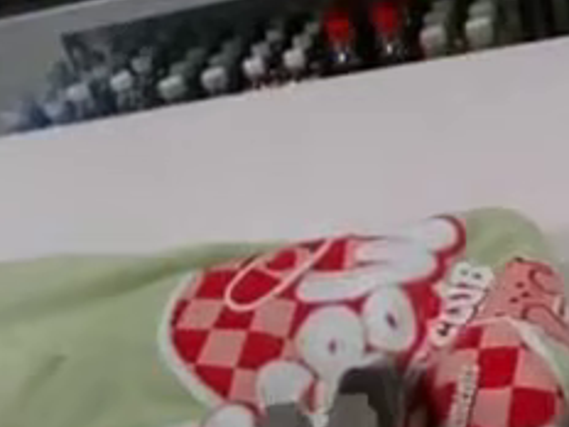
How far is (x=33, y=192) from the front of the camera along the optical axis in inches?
18.56

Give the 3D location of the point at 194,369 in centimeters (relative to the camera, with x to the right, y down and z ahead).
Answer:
(-2.6, 4.9, 26.7)

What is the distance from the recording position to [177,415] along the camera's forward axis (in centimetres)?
25.7

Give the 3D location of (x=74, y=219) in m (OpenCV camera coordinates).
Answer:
(-0.097, 0.003, 0.420)

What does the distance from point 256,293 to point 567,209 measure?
0.376 ft

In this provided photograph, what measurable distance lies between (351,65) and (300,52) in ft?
0.309

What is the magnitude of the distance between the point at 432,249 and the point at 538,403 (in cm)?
6.1

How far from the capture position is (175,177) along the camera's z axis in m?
0.426

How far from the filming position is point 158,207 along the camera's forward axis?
0.403 metres

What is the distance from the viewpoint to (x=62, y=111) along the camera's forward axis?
4.716 ft

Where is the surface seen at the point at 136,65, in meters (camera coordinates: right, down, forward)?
(-0.237, -0.249, 1.435)

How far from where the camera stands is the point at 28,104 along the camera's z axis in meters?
1.500

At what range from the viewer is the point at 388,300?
240 mm

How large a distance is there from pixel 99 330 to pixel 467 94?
208mm

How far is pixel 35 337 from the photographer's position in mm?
313

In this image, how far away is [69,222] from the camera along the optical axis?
1.386 ft
